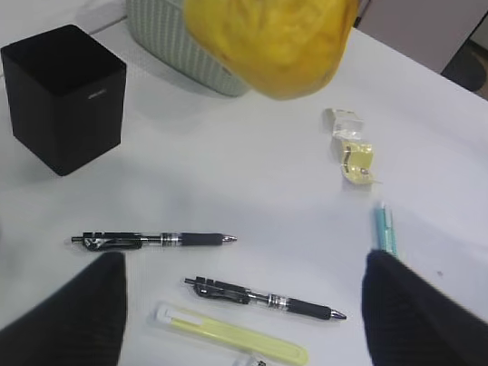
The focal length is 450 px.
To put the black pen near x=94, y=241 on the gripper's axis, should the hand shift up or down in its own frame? Down
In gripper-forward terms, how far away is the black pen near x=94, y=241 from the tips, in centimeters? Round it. 23 cm
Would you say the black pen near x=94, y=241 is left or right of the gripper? Left
